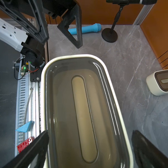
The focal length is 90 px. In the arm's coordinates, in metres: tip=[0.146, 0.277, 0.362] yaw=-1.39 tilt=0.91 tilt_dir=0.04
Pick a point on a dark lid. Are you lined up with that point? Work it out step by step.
Dark lid: pixel (84, 101)
Spot straight below the gripper: (85, 133)
Gap right in the picture ~ -0.003 m
Gap up in the picture ~ 0.043 m
Picture right, in the arm's axes = (cos(yaw), sin(yaw)) = (cos(-1.39), sin(-1.39)) = (0.180, -0.984)
Picture up, in the arm's axes = (-sin(yaw), cos(yaw)) = (0.984, 0.180)
Move = gap right * picture right + gap up * picture up = -0.003 * (0.180, -0.984) + 0.043 * (0.984, 0.180) = (0.042, 0.011) m
New position = tip + move = (0.146, 0.277) + (0.042, 0.011) = (0.188, 0.288) m
Distance to move = sqrt(0.042**2 + 0.011**2) = 0.043 m
Lined up (within 0.02 m)? 0.043 >= 0.02, so no
